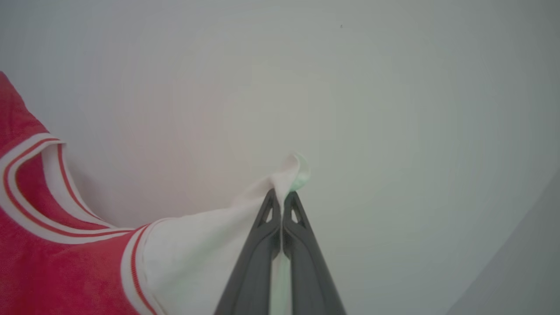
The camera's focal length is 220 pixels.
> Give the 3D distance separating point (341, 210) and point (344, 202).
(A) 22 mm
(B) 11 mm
B
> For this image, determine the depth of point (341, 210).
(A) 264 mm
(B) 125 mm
A
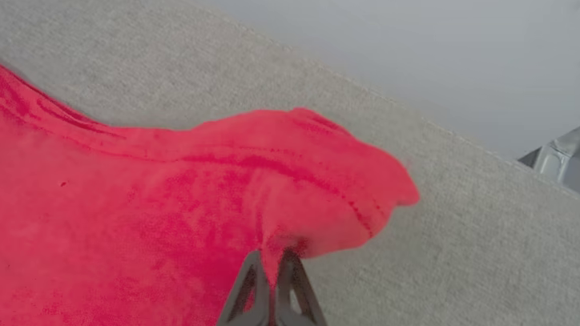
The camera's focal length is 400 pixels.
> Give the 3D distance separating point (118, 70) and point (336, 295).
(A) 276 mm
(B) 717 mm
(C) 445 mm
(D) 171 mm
D
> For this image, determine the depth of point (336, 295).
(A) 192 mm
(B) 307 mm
A
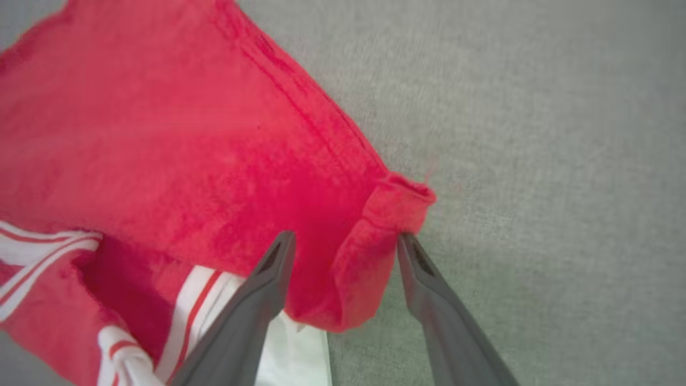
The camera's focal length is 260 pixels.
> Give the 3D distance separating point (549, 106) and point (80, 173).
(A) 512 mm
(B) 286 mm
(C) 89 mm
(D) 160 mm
B
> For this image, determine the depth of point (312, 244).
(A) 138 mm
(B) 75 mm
A
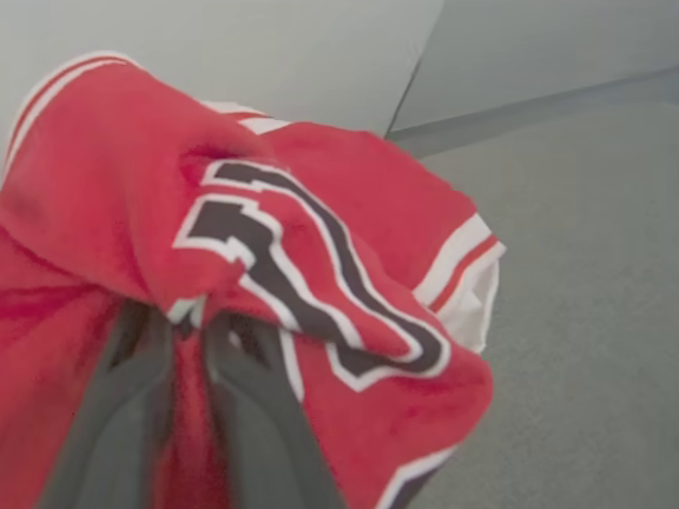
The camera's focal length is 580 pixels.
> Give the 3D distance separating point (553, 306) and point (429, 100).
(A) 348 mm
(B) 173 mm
A
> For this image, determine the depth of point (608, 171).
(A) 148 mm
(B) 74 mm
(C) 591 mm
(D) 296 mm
C
